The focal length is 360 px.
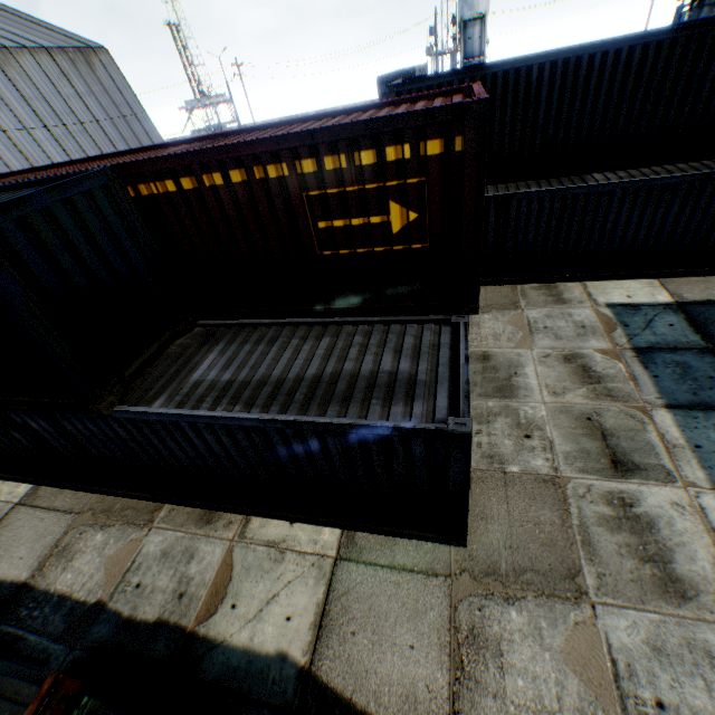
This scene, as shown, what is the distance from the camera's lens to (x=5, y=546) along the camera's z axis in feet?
24.9

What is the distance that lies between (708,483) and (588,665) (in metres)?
3.89

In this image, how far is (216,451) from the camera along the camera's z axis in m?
5.91

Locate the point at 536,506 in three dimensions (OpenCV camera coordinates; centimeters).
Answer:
(320, 266, 639)

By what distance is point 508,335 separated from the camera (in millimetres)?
10180

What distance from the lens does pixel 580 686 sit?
4562mm

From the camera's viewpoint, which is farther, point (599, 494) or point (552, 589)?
point (599, 494)

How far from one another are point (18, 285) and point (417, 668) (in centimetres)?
728

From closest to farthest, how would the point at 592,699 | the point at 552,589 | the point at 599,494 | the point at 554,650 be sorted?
the point at 592,699 → the point at 554,650 → the point at 552,589 → the point at 599,494

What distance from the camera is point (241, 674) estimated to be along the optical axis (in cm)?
524

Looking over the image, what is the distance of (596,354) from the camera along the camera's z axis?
903 centimetres

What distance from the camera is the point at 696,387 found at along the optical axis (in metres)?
7.78

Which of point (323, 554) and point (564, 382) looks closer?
point (323, 554)

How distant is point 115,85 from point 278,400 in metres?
38.7

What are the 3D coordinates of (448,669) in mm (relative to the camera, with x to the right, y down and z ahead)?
(1248, 4278, 4898)

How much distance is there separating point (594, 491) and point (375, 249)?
18.9ft

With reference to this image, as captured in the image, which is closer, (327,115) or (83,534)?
(327,115)

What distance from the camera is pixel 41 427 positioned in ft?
22.2

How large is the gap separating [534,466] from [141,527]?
26.4 feet

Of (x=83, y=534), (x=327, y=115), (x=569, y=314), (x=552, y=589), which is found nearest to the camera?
(x=552, y=589)

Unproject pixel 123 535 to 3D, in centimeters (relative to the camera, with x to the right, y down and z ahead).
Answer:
(-479, 365, 732)

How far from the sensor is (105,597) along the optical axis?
21.1ft

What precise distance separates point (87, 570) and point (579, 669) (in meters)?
8.39
